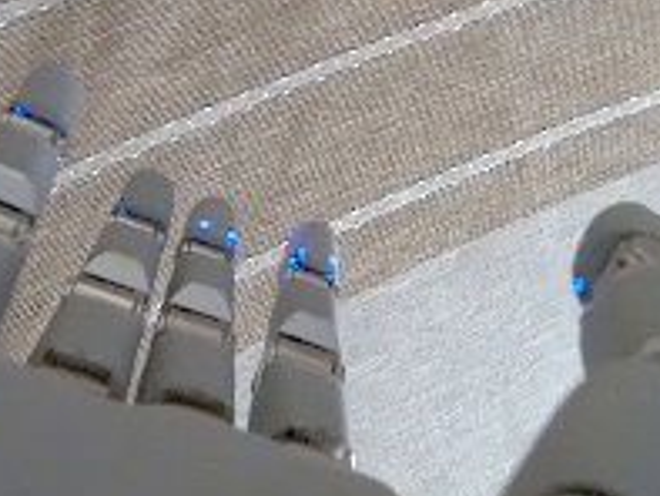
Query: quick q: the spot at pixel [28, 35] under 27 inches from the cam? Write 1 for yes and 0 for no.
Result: 1
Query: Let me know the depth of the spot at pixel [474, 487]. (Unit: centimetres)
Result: 64.6 centimetres
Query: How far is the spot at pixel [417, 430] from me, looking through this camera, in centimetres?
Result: 62.1 centimetres
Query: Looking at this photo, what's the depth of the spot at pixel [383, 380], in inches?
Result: 23.8 inches
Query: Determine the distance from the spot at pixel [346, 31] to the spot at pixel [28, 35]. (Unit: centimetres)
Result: 22.9 centimetres
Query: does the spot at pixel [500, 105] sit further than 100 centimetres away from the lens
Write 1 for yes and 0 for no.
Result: 0
